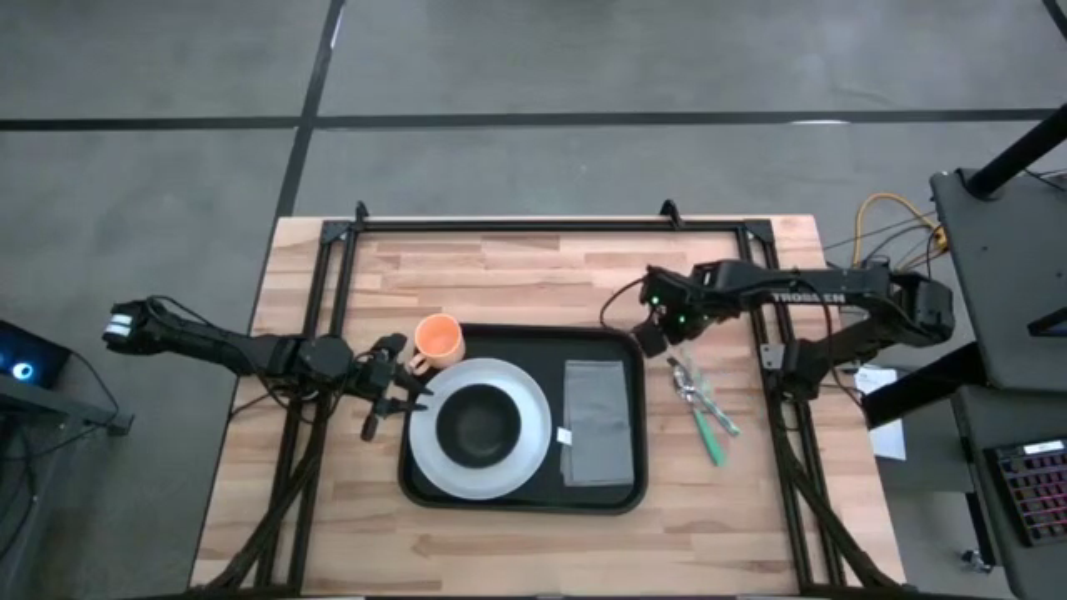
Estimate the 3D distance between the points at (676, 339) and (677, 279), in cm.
15.2
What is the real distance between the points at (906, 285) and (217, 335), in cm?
100.7
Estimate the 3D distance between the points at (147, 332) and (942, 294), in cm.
111.4
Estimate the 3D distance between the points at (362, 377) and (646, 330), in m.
0.484
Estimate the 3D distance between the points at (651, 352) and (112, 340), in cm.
86.2
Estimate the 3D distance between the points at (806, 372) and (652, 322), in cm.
26.4
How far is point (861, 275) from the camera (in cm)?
68.5
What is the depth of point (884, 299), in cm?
66.3
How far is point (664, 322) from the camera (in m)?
0.943
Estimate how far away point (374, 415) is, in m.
0.870
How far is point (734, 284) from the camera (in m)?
0.760
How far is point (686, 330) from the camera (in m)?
0.911
